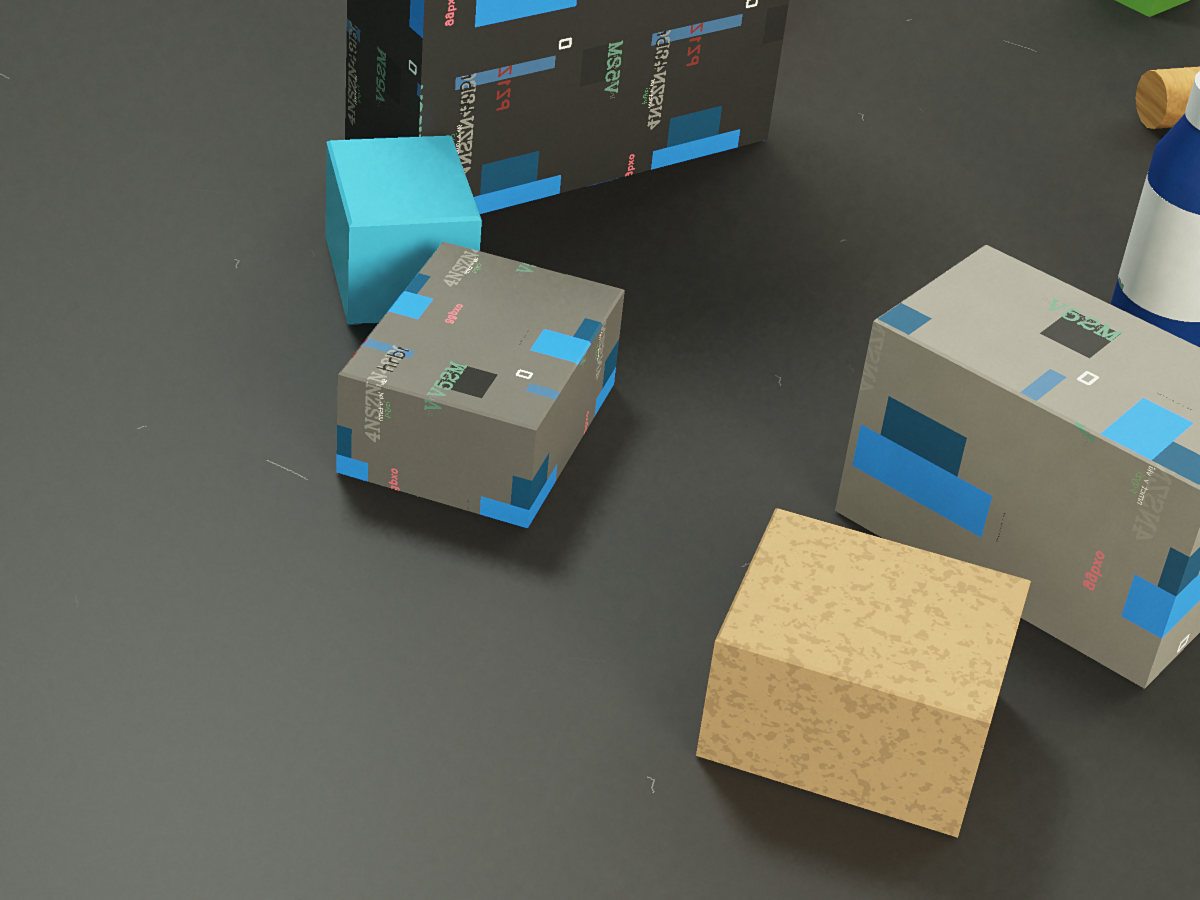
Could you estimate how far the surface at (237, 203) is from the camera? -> 803 millimeters
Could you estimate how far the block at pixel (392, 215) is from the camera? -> 726 millimeters
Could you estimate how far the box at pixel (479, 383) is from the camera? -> 658 millimeters
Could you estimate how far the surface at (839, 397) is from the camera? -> 738 millimeters
